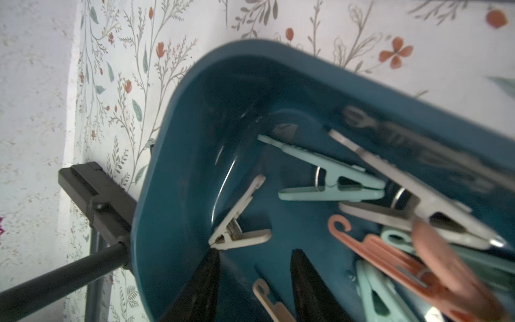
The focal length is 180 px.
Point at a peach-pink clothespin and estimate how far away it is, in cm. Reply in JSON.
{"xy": [444, 275], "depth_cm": 7.4}
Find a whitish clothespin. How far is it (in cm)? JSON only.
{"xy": [228, 237], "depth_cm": 14.3}
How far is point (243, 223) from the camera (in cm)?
14.9
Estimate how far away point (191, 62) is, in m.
0.173
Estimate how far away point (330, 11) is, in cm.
11.0
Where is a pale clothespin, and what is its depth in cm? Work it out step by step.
Location: (390, 310)
Endpoints: (363, 307), (394, 286)
Size in the image = √((394 − 363)² + (307 − 286)²) = 37 px
Actual size ≈ 2.0 cm
Distance = focal length × actual size ÷ size in the image = 180 × 2.0 ÷ 37 = 9.7 cm
